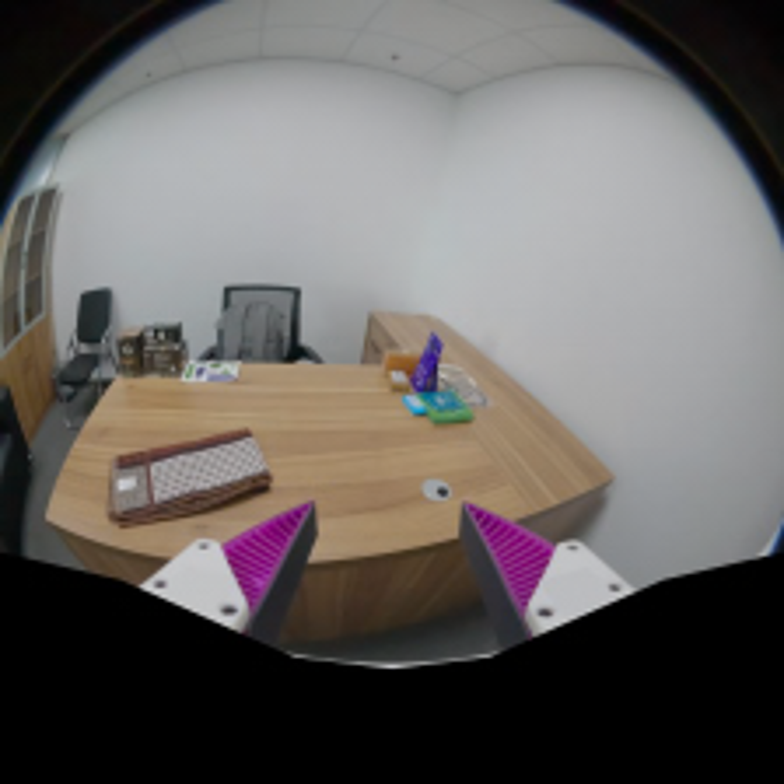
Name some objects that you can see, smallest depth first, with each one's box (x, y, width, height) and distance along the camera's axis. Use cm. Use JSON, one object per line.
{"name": "brown checkered mat", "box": [108, 430, 165, 95], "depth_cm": 48.4}
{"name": "brown box", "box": [144, 343, 45, 35], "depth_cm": 75.3}
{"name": "colorful paper booklet", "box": [182, 360, 60, 22], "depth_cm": 85.6}
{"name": "green packet", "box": [416, 392, 56, 32], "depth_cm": 92.2}
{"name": "purple bag", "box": [410, 332, 34, 60], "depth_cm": 98.1}
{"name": "orange box", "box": [382, 350, 38, 24], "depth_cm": 106.8}
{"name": "clear plastic bag", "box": [438, 364, 52, 42], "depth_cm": 116.0}
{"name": "gray backpack", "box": [217, 301, 70, 63], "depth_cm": 127.9}
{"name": "black chair", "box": [200, 284, 122, 80], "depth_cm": 134.3}

